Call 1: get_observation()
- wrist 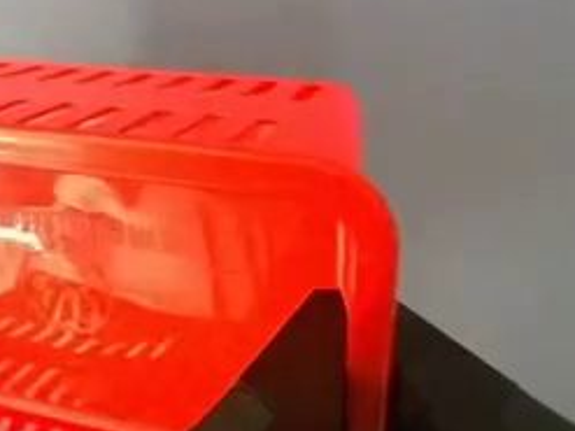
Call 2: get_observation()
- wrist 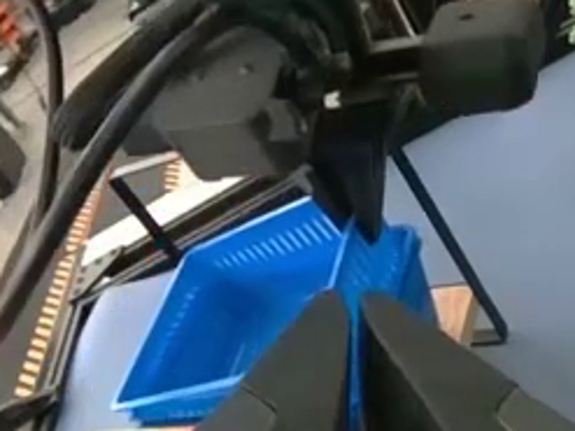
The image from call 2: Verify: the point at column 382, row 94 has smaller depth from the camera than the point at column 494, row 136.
Yes

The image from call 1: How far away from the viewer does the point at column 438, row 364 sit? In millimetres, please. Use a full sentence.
The point at column 438, row 364 is at a depth of 79mm.

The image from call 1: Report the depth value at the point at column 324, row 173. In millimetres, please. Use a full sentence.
Measured from the camera, the point at column 324, row 173 is 79mm away.

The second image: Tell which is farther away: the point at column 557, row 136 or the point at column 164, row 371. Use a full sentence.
Of the point at column 557, row 136 and the point at column 164, row 371, the camera is farther from the point at column 557, row 136.

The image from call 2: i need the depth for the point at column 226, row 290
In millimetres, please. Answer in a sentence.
The camera's distance to the point at column 226, row 290 comes out to 566mm.

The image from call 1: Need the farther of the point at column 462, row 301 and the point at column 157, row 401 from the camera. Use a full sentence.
Of the two, the point at column 462, row 301 and the point at column 157, row 401, the farther is the point at column 462, row 301.

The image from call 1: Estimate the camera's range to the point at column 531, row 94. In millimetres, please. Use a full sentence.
The image puts the point at column 531, row 94 at a depth of 236mm.

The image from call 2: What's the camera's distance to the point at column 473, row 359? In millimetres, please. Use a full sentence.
From where the picture was taken, the point at column 473, row 359 is about 82mm away.

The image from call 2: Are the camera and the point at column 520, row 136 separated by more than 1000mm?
No

